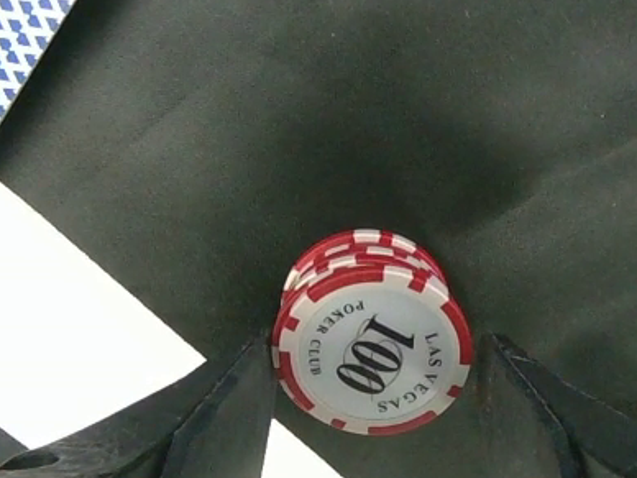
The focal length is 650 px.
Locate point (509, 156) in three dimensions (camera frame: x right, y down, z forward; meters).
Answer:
(0.041, -0.018, 0.137)

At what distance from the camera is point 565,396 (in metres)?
0.099

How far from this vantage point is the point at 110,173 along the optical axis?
5.83 inches

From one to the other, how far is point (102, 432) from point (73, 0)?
0.243ft

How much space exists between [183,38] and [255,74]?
0.62 inches

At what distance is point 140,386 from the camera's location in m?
0.170

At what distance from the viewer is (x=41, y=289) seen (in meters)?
0.161

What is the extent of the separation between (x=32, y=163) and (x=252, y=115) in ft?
0.165

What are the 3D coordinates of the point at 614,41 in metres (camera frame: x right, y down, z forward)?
(0.060, -0.040, 0.126)

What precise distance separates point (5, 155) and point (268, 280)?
63 millimetres

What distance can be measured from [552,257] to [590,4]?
0.055 metres

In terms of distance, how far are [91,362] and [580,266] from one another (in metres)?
0.122

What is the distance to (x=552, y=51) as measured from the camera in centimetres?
12.8

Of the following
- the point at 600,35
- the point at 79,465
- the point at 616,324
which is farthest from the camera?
the point at 616,324

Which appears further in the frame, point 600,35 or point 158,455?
point 600,35

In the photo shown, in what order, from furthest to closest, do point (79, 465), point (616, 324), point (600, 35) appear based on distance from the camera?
point (616, 324)
point (600, 35)
point (79, 465)

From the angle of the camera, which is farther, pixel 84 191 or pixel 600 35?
pixel 84 191

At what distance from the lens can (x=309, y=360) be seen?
5.41 inches

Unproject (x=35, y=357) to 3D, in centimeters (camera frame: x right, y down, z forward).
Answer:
(-7.1, 3.0, 16.9)

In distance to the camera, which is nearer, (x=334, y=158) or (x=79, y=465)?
(x=79, y=465)

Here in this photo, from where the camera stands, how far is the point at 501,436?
0.385 ft

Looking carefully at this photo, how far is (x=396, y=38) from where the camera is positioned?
5.15 inches

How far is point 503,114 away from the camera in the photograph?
134 mm
